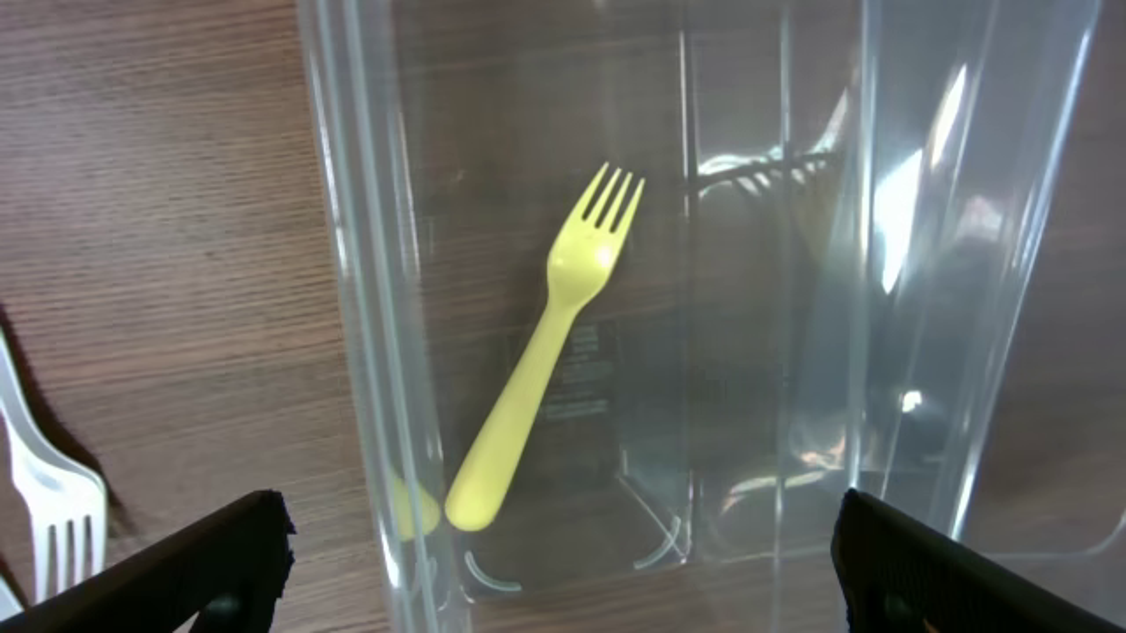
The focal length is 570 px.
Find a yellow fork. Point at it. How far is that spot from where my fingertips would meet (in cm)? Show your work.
Where the fingertips would meet: pixel (558, 520), depth ≈ 9.5 cm
Yellow fork: pixel (584, 254), depth ≈ 23.4 cm
Ahead = object depth - fingertip depth = 23.4 - 9.5 = 13.9 cm
Right of the fingertips ≈ 1.0 cm
Down from the fingertips ≈ -6.0 cm
Straight-line distance = √(ahead² + right² + down²) = √(13.9² + 1.0² + (-6.0)²) = 15.2 cm
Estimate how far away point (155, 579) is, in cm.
6.6
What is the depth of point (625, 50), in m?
0.222
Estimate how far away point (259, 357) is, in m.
0.219
